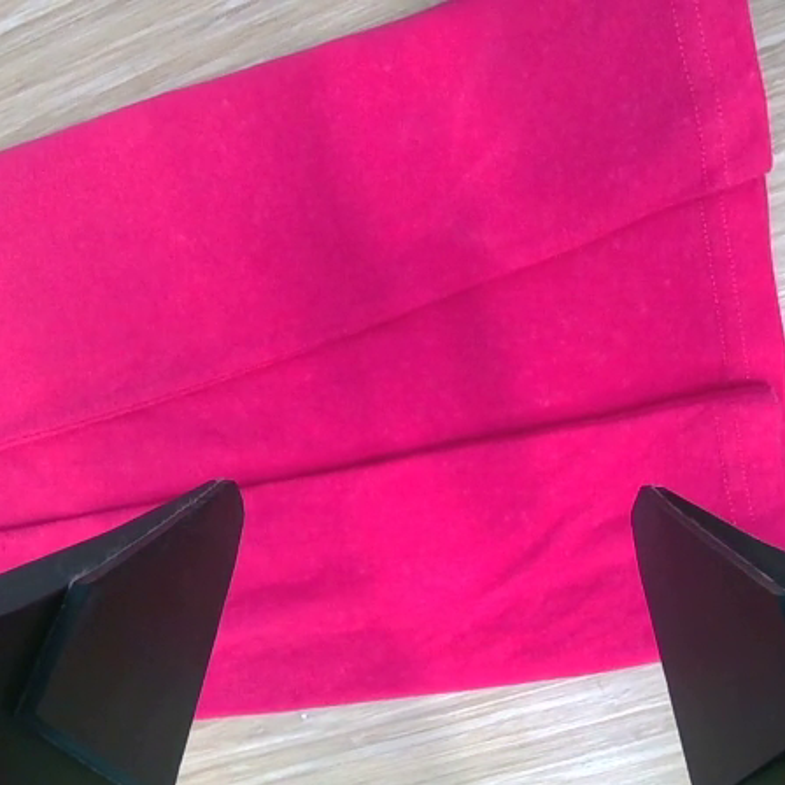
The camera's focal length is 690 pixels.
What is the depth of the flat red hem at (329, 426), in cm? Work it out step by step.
Physical span ≈ 25.9 cm
Edges: (297, 53), (354, 702)
Span in the image = √((354 - 297)² + (702 - 53)²) = 651 px
Depth = focal length × physical span / span in the image = 690 × 25.9 / 651 = 27.5 cm
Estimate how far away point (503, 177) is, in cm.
24.8
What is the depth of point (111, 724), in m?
0.095
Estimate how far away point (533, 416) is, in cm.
26.5
